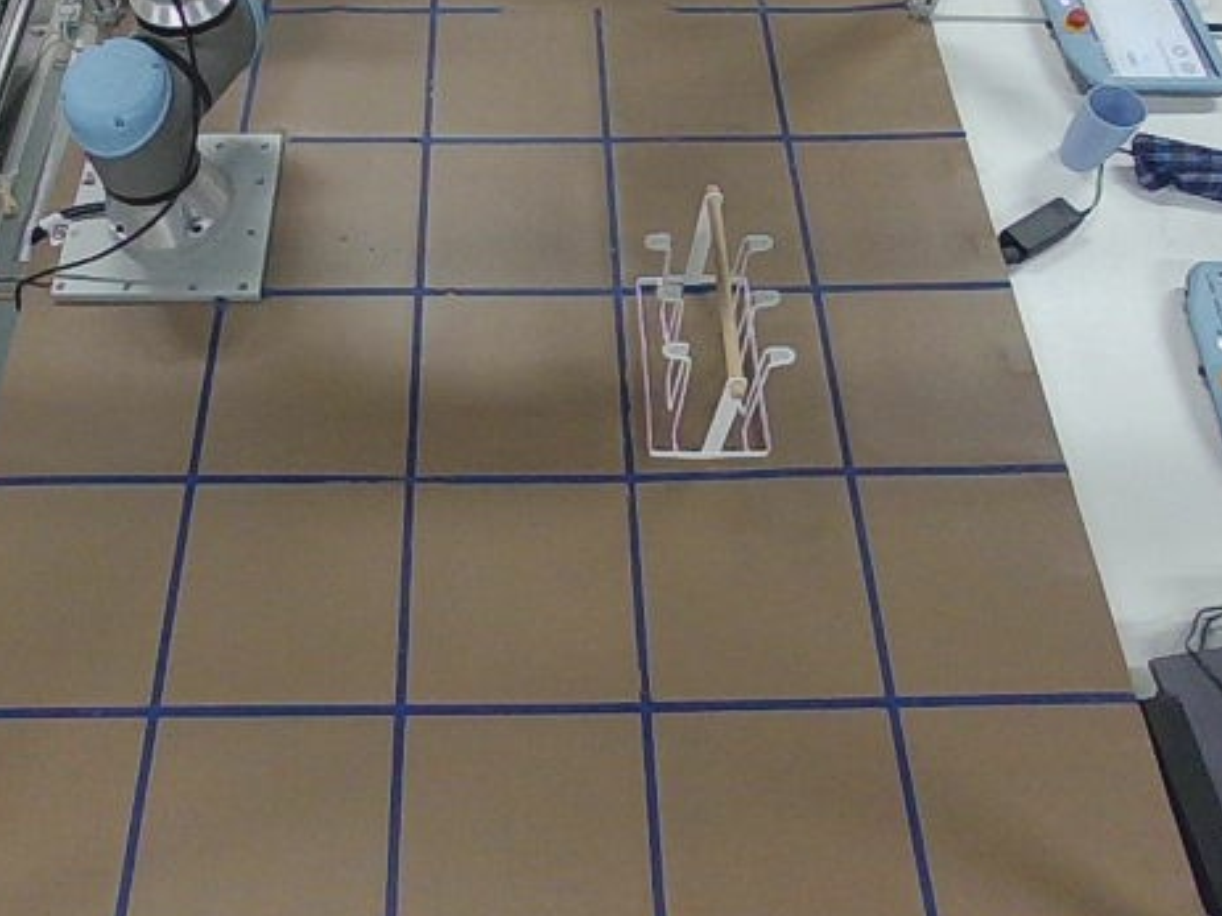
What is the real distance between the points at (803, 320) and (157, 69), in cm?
77.7
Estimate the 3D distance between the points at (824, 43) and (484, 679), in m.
0.988
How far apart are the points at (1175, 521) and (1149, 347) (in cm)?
23.1
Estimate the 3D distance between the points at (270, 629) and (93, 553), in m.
0.212
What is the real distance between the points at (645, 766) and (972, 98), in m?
1.065
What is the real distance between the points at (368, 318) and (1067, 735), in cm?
84.1
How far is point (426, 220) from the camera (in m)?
1.230
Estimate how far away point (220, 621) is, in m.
0.987
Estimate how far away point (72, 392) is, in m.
1.115
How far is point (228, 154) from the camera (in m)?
1.264
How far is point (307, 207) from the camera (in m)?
1.246
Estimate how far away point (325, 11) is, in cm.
141.3
